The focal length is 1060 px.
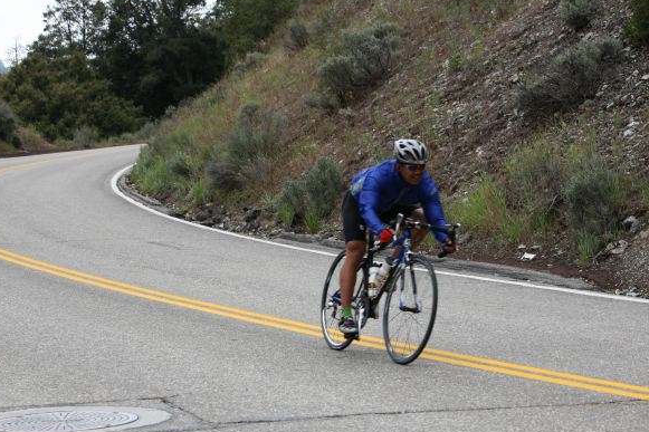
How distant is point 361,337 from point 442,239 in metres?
1.52

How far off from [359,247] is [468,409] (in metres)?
2.28

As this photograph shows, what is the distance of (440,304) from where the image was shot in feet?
37.5

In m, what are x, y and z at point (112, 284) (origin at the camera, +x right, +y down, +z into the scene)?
(-2.61, 0.84, 13.07)

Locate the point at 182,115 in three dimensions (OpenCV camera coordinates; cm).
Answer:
(-462, -327, 3477)

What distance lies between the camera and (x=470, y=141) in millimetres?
18593

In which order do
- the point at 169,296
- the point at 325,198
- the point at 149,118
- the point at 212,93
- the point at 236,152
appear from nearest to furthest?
the point at 169,296 → the point at 325,198 → the point at 236,152 → the point at 212,93 → the point at 149,118

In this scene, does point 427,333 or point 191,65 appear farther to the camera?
point 191,65

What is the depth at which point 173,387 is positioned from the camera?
776 centimetres

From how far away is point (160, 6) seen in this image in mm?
65941

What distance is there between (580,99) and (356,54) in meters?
7.58

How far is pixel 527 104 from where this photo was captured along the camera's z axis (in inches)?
713

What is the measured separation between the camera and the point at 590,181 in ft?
47.2

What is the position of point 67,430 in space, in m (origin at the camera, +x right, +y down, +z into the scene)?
(-1.60, 1.33, 6.60)

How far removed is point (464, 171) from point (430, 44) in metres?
7.19

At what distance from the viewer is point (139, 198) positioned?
2528 centimetres

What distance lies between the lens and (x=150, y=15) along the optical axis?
65.9m

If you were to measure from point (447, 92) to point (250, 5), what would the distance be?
25.3 meters

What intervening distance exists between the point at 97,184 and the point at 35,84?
3609 centimetres

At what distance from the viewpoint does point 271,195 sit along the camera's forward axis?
67.8ft

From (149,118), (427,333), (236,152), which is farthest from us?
(149,118)

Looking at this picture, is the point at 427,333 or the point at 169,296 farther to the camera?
the point at 169,296

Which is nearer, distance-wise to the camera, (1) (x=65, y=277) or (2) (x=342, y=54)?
(1) (x=65, y=277)
